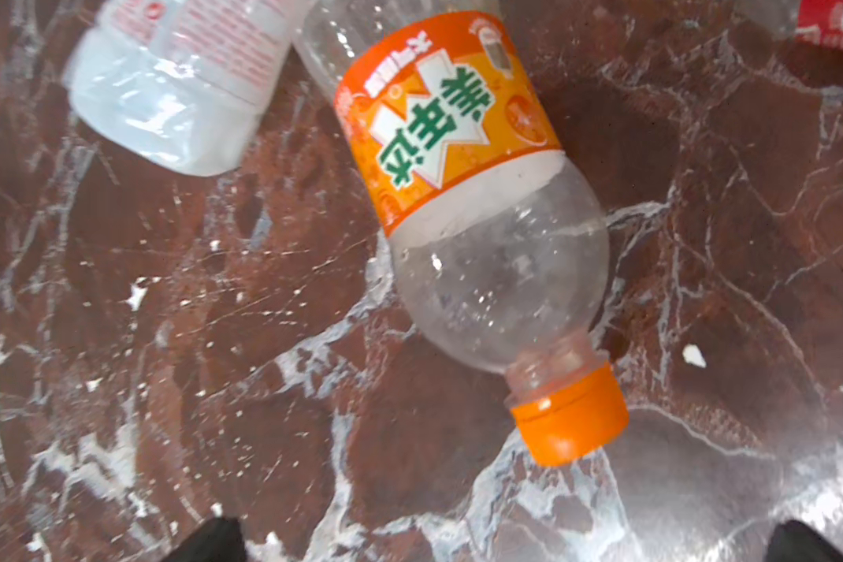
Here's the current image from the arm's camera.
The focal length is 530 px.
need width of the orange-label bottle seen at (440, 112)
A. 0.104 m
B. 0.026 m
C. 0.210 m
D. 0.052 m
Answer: D. 0.052 m
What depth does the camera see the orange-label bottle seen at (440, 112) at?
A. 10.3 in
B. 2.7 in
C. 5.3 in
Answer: C. 5.3 in
